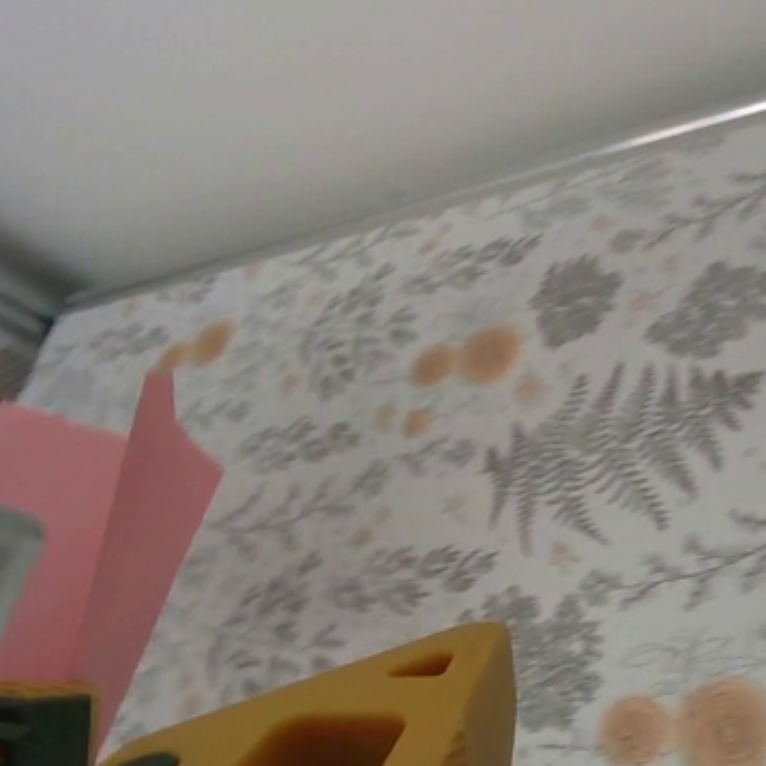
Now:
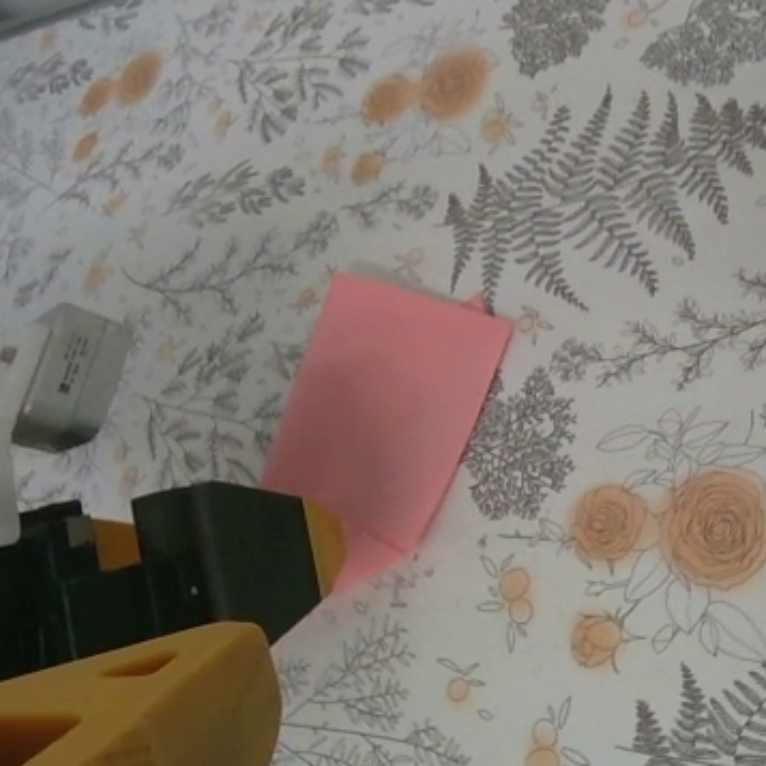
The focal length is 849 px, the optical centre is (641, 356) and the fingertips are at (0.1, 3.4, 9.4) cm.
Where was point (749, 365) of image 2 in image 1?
[745, 589]
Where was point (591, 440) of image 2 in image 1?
[616, 657]
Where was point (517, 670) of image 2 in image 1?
out of view
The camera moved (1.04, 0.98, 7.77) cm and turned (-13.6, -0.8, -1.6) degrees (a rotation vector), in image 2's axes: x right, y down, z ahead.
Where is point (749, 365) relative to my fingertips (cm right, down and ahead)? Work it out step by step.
In image 1: (745, 589)
Lens distortion: small
With the camera's turn undone = (745, 589) rotated by (13.6, 0.8, 1.6) degrees = (750, 385)
Shift in y = 385 − 365 = 20 px
Pixels from centre = 385 − 356 = 29 px
Depth = (focal length × move down − pixels from centre × move ahead) ÷ shift = (849 × 0.98 − 29 × 7.77) ÷ 20 = (832.02 − 225.33) ÷ 20 = 606.69 ÷ 20 = 30.3 cm
Right of the camera = (x − centre x) × depth ÷ focal length = (749 − 641) × 30.3 ÷ 849 = 3.9 cm
Down from the camera = (y − centre y) × depth ÷ focal length = (365 − 356) × 30.3 ÷ 849 = 0.3 cm
Offset = (right, down, depth) − fingertips = (3.9, 0.3, 30.3) − (0.1, 3.4, 9.4) = (3.8, -3.1, 20.9) cm
Between the fingers? no
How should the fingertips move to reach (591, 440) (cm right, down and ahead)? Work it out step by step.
In image 1: (616, 657)
Lens distortion: small
With the camera's turn undone = (616, 657) rotated by (13.6, 0.8, 1.6) degrees = (624, 443)
Shift in x = 624 − 591 = 33 px
Pixels from centre = 624 − 641 = -17 px
Depth = (focal length × move right − pixels from centre × move ahead) ÷ shift = (849 × 1.04 − (-17) × 7.77) ÷ 33 = (882.96 − (-132.09)) ÷ 33 = 1015.05 ÷ 33 = 30.8 cm
Right of the camera = (x − centre x) × depth ÷ focal length = (591 − 641) × 30.8 ÷ 849 = -1.8 cm
Down from the camera = (y − centre y) × depth ÷ focal length = (440 − 356) × 30.8 ÷ 849 = 3.0 cm
Offset = (right, down, depth) − fingertips = (-1.8, 3.0, 30.8) − (0.1, 3.4, 9.4) = (-1.9, -0.4, 21.4) cm
Between the fingers? no
